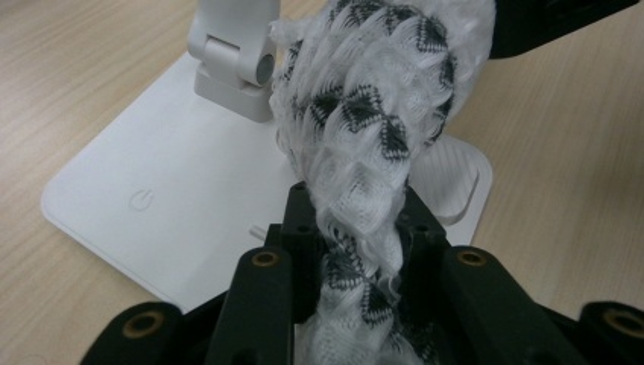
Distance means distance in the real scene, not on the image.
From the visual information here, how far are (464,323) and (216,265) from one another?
3.70 inches

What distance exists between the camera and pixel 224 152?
0.492 ft

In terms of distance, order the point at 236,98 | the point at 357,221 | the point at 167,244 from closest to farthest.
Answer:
the point at 357,221
the point at 167,244
the point at 236,98

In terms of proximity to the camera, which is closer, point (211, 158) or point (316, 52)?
point (316, 52)

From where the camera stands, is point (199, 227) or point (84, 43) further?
point (84, 43)

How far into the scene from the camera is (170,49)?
0.210 meters

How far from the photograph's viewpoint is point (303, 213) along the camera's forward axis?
0.082m

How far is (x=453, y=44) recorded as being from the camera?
0.077m

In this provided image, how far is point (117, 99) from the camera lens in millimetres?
187

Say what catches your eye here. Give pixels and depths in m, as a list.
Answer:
- power symbol (142,203): 0.138 m
- stem (237,63): 0.139 m

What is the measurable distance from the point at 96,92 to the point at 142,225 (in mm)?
107

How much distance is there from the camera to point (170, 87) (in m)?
0.168

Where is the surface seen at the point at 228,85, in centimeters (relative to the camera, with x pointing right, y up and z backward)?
(-4.2, 4.4, -15.1)

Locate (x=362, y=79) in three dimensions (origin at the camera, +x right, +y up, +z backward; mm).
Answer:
(9, 23, -74)

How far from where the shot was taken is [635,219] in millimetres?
156

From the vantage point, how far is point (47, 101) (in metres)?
0.185

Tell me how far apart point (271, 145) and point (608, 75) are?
0.219 metres

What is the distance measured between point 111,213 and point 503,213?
0.574ft
